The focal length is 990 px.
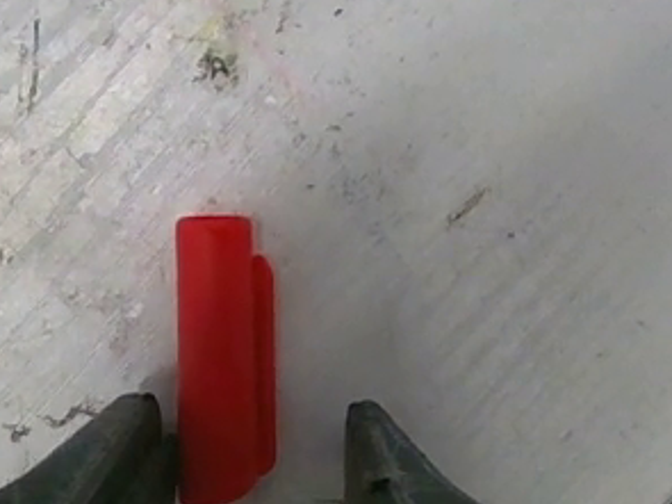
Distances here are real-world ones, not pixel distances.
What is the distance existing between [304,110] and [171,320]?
0.122 ft

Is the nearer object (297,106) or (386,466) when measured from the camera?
(386,466)

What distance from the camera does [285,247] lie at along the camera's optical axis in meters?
0.148

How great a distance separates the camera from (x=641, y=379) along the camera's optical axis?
154 millimetres

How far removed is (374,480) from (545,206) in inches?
2.23

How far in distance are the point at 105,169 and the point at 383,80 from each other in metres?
0.043

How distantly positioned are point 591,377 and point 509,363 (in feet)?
0.043

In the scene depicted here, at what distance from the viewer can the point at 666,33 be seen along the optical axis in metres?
0.148

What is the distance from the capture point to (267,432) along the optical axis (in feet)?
0.488

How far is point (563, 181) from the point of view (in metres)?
0.150

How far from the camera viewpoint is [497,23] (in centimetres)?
14.7

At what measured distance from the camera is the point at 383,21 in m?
0.146

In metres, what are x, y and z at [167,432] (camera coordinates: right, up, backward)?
(-0.026, -0.028, -0.150)

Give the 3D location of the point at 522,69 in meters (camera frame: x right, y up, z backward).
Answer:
(0.027, 0.026, -0.148)

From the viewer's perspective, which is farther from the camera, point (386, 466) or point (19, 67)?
point (19, 67)

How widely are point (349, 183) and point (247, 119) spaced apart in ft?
0.058

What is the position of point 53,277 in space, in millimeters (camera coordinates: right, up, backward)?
(-43, -4, -147)

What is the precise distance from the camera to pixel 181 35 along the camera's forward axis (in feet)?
0.473

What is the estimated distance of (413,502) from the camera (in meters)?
0.099

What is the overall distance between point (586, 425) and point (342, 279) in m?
0.045
